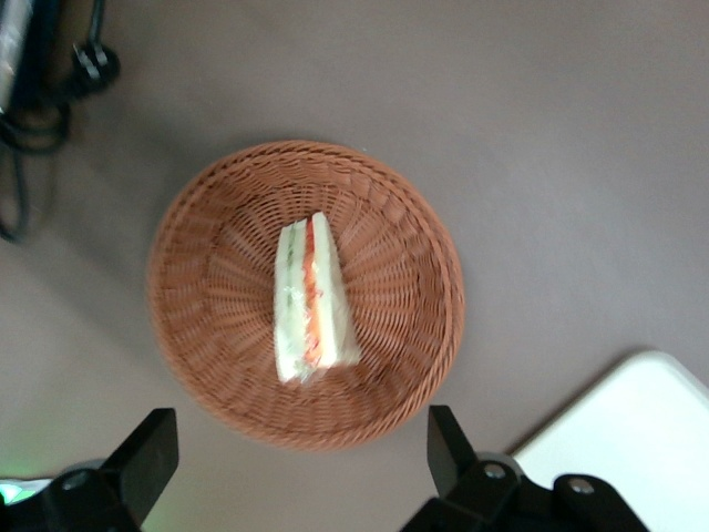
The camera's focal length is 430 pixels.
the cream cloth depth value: Not in the image.
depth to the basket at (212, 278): 17.1 inches.
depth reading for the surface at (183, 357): 16.6 inches.
